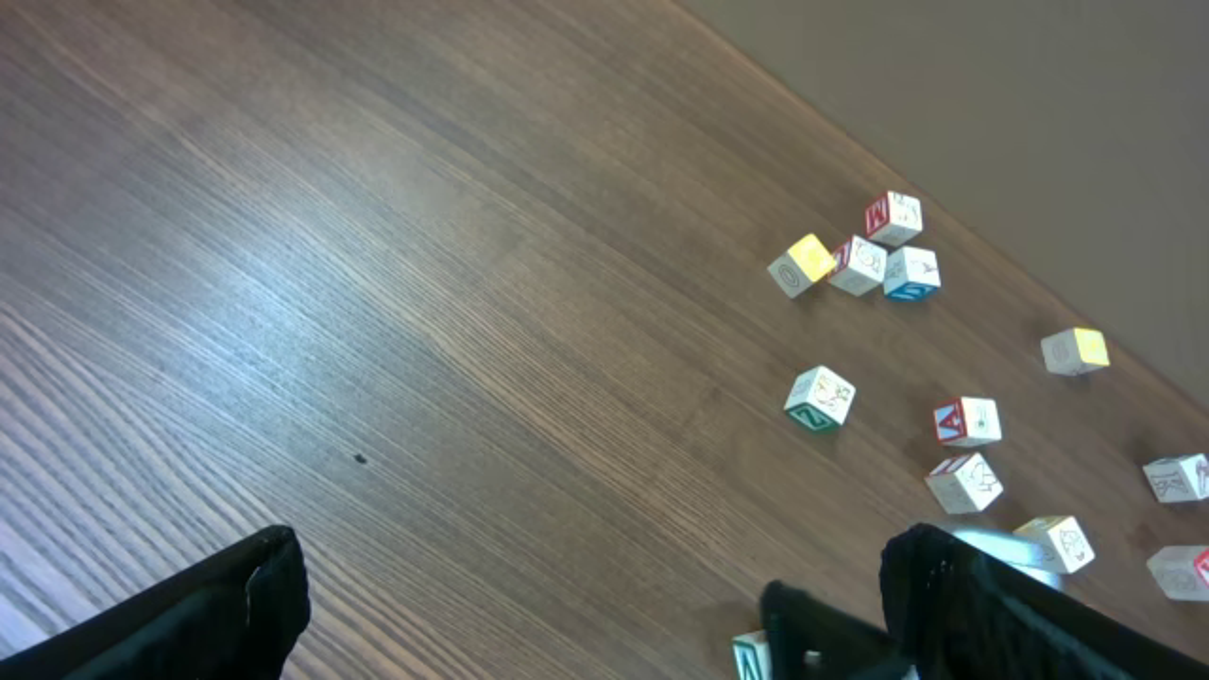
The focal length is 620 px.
Query: Would the green-marked cube @ (824, 393) make it through a 80 mm-wide passage?
Result: Yes
Query: Give the 3D distance separating the green-marked cube @ (824, 393) and the white cube @ (1055, 531). In mm, please. Leave out the unit.
Result: 193
Query: Need depth of the white cube @ (1055, 531) from the camera. In mm, please. Leave out the unit.
Result: 419
